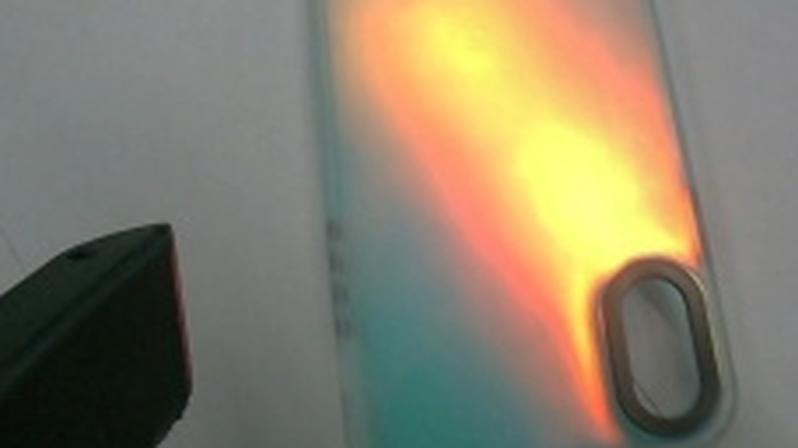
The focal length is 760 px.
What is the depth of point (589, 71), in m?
0.168
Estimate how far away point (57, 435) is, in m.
0.067
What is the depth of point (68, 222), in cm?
16.7
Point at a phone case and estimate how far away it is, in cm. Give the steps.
Position in the image: (509, 194)
Edges: (328, 169), (675, 119)
Span in the image = √((675 - 328)² + (169 - 119)²) = 351 px
True span ≈ 7.6 cm
Depth = focal length · true span / span in the image = 760 · 7.6 / 351 = 16.5 cm
